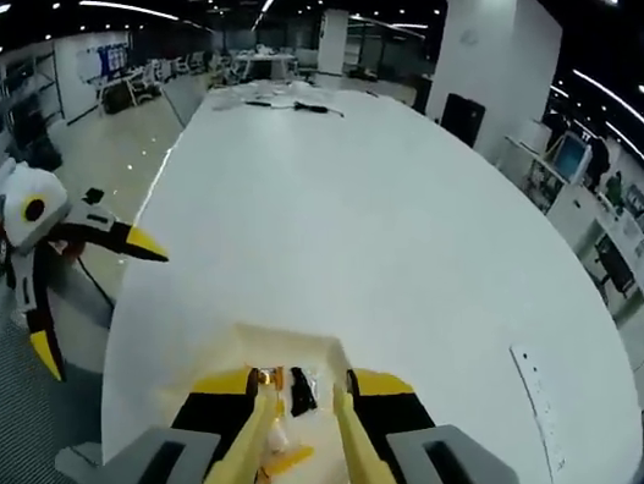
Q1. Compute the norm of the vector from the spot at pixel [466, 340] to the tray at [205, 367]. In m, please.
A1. 0.346 metres.

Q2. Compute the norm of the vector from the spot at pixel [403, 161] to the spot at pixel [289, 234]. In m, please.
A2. 0.461 metres.

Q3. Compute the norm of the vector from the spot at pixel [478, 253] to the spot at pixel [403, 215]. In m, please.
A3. 0.175 metres.

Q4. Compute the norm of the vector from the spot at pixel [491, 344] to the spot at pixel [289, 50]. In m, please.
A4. 6.023 metres.

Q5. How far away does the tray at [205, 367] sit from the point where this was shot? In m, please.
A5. 0.244 metres.

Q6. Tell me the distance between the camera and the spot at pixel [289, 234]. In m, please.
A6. 0.416 metres.

